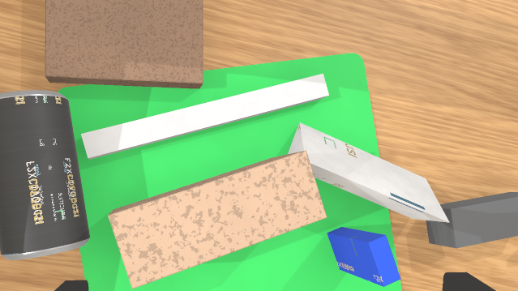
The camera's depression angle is 73 degrees.
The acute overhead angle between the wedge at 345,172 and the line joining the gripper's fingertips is 23 degrees.
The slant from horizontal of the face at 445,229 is 90 degrees.
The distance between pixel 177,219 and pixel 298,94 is 17.8 centimetres.
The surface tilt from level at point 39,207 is 9 degrees.
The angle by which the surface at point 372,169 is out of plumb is 39 degrees.
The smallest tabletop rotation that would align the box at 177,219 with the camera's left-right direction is 18 degrees.
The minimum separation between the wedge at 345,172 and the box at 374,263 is 3.5 centimetres.
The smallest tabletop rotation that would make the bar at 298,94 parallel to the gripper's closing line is 15 degrees.
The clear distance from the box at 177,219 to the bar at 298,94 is 4.2 centimetres.
